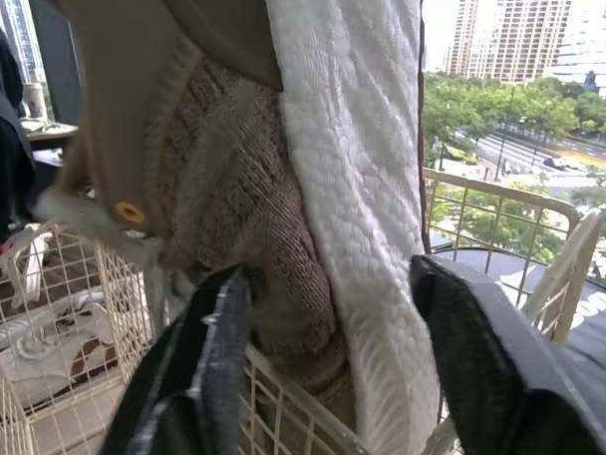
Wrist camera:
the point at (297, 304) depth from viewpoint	105 mm
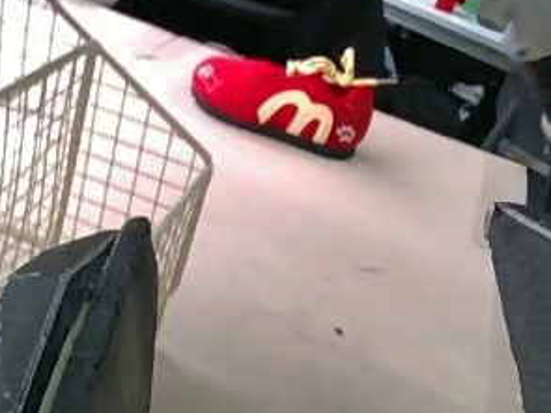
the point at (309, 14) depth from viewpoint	903 mm
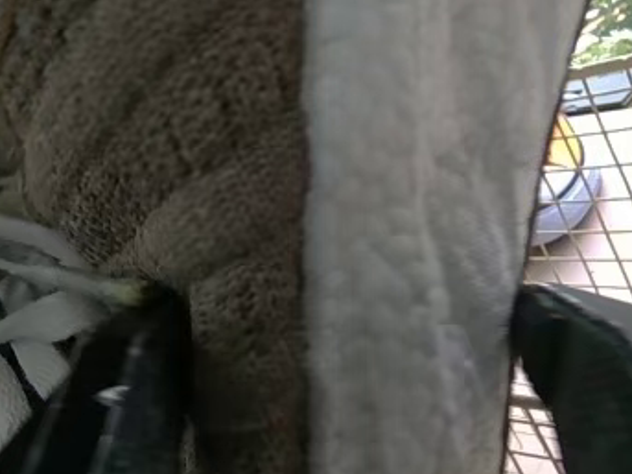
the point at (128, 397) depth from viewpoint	72 mm
